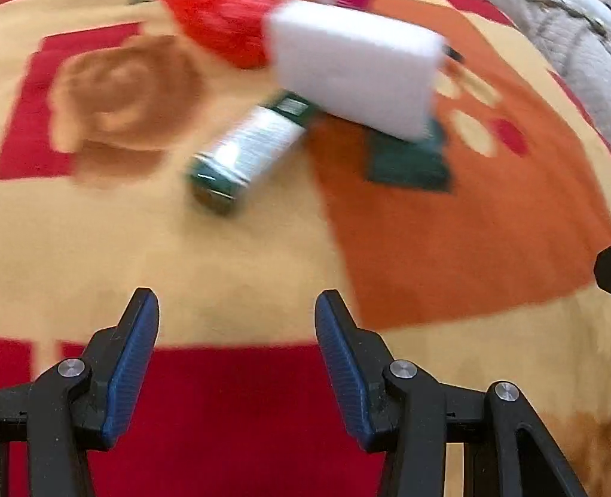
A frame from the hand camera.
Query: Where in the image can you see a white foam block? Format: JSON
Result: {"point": [355, 68]}
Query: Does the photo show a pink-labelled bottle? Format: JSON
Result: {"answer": false}
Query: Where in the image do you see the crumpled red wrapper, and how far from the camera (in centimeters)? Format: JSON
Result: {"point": [220, 11], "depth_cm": 17.9}
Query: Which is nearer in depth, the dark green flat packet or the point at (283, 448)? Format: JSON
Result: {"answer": "point at (283, 448)"}
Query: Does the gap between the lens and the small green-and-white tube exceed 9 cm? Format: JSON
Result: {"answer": true}
